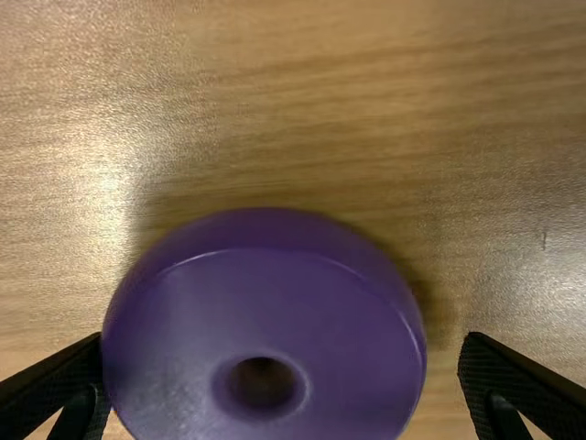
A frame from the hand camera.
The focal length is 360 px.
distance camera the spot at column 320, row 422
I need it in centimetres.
Approximately 8.4 centimetres
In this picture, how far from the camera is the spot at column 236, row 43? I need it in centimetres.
Approximately 7.3 centimetres
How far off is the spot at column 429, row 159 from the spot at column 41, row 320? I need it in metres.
Approximately 0.113 metres
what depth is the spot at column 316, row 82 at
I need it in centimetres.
Approximately 7.6 centimetres
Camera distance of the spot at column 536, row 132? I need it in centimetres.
Approximately 8.0 centimetres
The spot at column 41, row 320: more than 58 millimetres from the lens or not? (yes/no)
Yes
